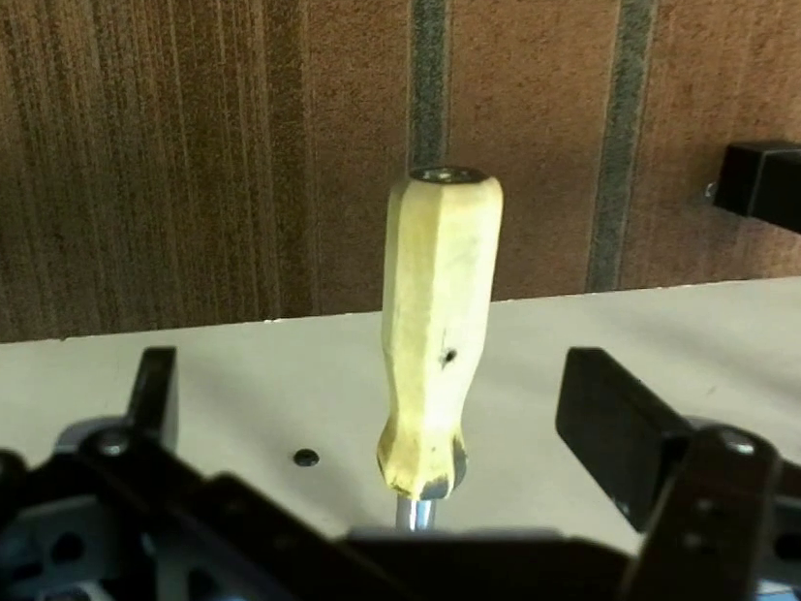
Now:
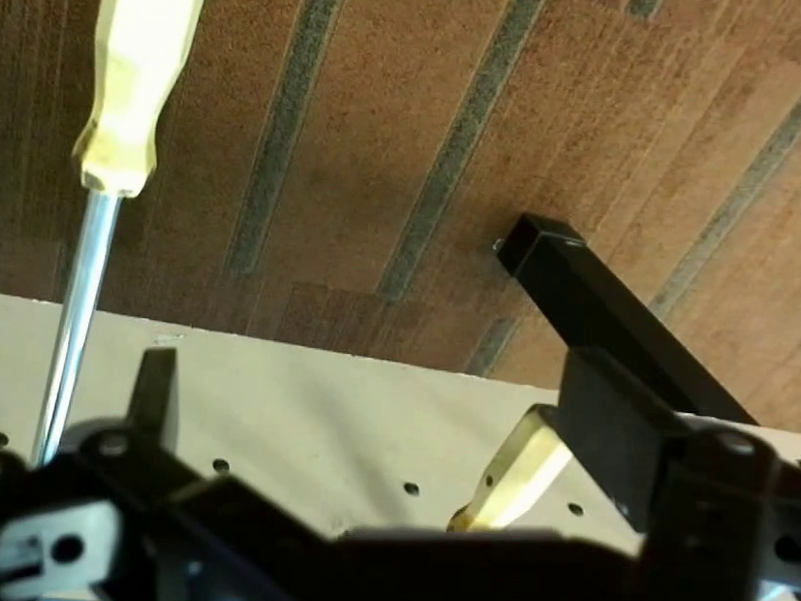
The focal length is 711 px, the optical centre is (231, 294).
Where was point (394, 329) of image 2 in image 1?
hidden
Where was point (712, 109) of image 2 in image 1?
out of view
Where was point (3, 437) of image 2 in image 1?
[308, 452]
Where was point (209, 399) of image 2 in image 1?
[532, 364]
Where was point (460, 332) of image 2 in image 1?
hidden
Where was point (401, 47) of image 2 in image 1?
[530, 7]
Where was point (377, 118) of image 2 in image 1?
[527, 92]
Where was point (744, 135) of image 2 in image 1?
out of view
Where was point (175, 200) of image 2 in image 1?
[336, 251]
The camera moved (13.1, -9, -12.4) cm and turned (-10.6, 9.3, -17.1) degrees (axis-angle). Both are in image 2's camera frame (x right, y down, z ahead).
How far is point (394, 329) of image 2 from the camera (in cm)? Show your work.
Same point in image 1: hidden, so can't triangulate
Depth by eye: about 152.6 cm
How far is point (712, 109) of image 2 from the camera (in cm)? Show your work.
Same point in image 1: out of view, so can't triangulate
Depth by eye: about 130.9 cm
